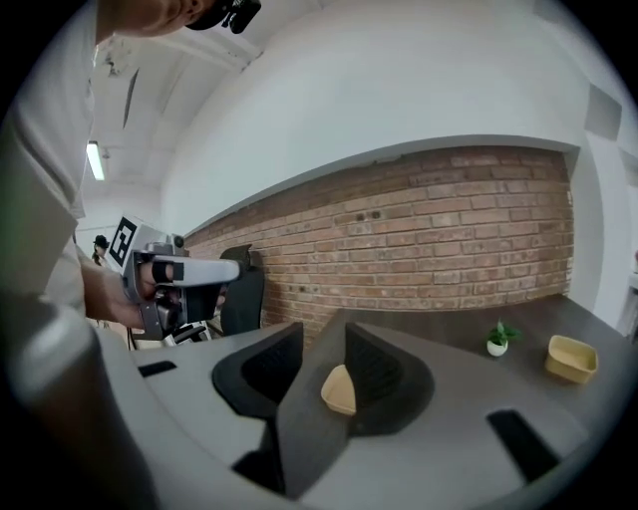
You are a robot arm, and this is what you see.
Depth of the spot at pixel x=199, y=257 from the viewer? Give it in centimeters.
158.5 centimeters.
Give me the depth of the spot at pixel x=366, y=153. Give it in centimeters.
It's 49.4 centimeters away.
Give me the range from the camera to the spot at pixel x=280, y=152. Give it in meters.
Estimated at 0.644 meters.
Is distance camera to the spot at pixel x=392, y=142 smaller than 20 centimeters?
no
